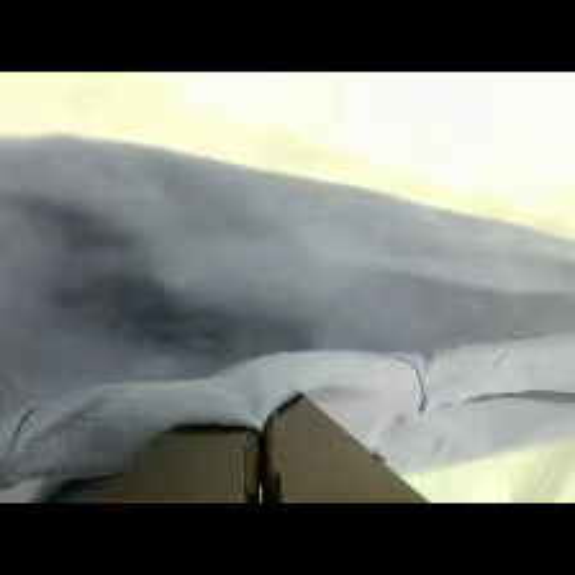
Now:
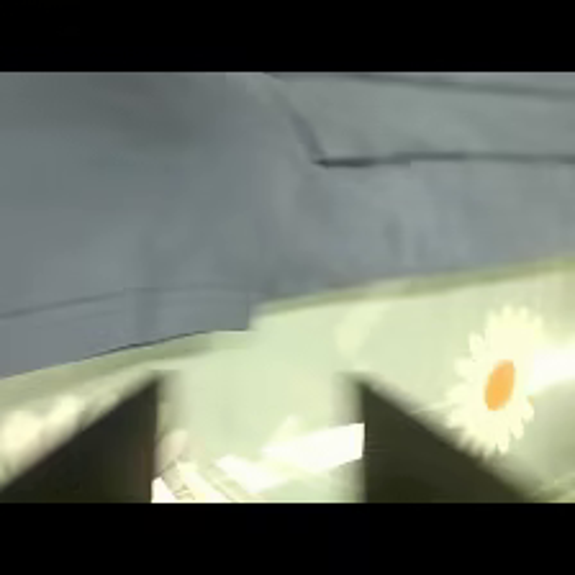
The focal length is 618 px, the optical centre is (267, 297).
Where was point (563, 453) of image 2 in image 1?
out of view
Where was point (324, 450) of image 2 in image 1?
out of view
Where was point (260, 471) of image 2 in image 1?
out of view
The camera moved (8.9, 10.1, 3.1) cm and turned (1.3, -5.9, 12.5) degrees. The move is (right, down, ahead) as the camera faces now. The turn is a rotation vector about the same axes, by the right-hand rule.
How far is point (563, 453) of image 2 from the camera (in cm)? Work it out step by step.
In image 1: out of view, so can't triangulate
Depth ≈ 53.7 cm
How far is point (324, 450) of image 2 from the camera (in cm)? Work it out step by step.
In image 1: out of view, so can't triangulate
Depth ≈ 35.8 cm
